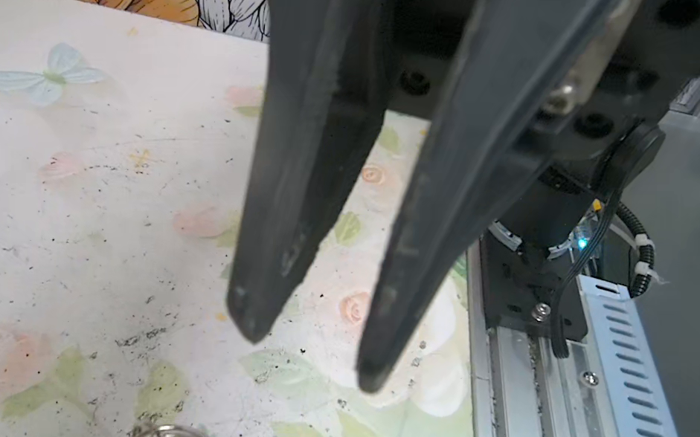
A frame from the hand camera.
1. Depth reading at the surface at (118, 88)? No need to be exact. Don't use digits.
Forty-nine centimetres.
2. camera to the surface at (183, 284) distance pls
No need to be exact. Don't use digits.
Thirty-four centimetres.
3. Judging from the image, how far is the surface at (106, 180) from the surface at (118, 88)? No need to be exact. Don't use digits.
Fourteen centimetres.
